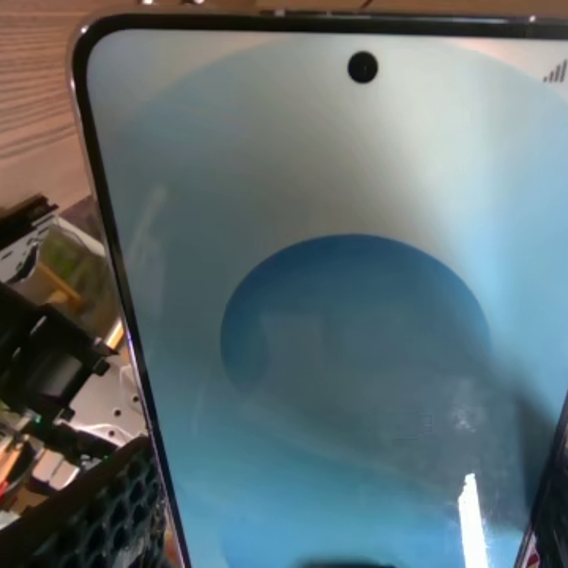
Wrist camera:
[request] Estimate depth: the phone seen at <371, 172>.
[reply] 6.7 centimetres, roughly.
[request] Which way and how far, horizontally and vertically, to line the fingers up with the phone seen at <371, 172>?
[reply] 0.3 centimetres right and 5.6 centimetres up to line up with the phone seen at <371, 172>.
